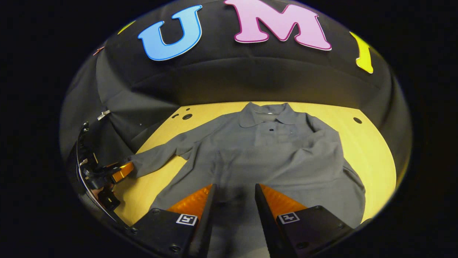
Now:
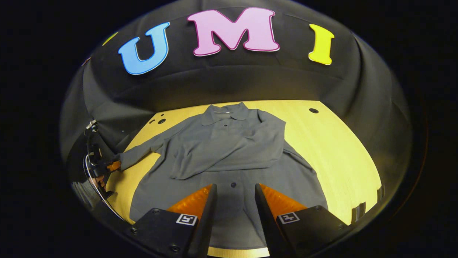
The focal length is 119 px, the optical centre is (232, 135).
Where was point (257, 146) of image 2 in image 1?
[316, 161]
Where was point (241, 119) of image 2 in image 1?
[289, 123]
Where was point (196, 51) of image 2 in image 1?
[237, 37]
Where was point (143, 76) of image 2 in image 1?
[169, 62]
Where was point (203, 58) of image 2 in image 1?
[245, 46]
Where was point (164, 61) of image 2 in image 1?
[196, 46]
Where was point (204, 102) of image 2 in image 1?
[240, 99]
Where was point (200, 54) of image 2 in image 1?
[243, 40]
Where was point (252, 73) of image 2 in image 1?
[301, 71]
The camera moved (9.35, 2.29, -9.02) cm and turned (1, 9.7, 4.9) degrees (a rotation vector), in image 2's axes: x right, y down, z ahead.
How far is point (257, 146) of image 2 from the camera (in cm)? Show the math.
Same point in image 1: (316, 161)
Lens distortion: too large to triangulate
Depth ≈ 35.5 cm
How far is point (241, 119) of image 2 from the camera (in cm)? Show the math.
Same point in image 1: (289, 123)
Lens distortion: too large to triangulate
Depth ≈ 51.5 cm
